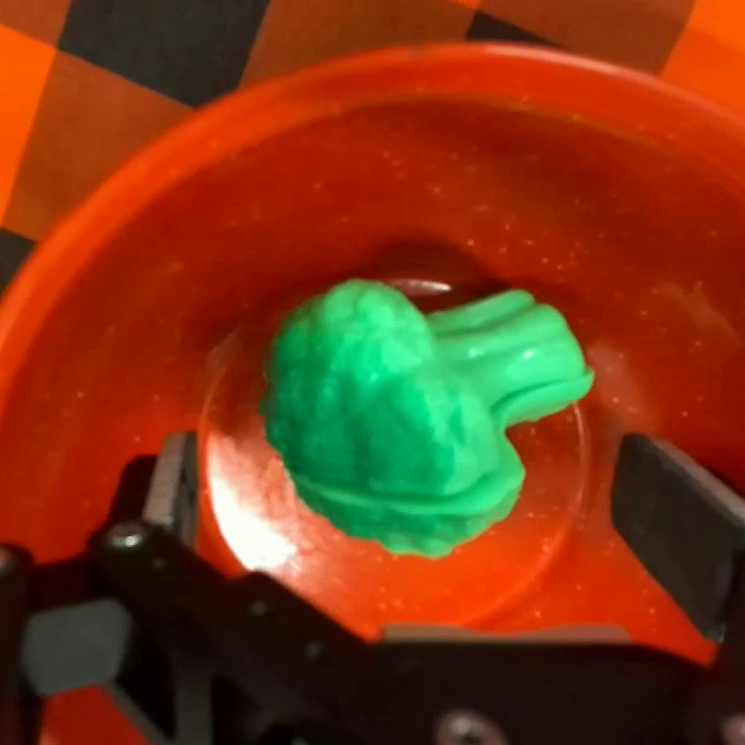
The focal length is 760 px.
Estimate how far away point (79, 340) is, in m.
0.134
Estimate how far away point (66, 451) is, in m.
0.146
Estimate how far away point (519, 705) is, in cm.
8.5
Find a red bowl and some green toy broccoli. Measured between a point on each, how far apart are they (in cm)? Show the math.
Red bowl: at (458, 172), depth ~ 13.4 cm
Green toy broccoli: at (404, 386), depth ~ 12.4 cm
Difference across the image ~ 3.9 cm
Depth difference = 13.4 - 12.4 = 1.0 cm
Straight-line distance = sqrt(difference across the image**2 + depth difference**2) = sqrt(3.9**2 + 1.0**2) = 4.0 cm
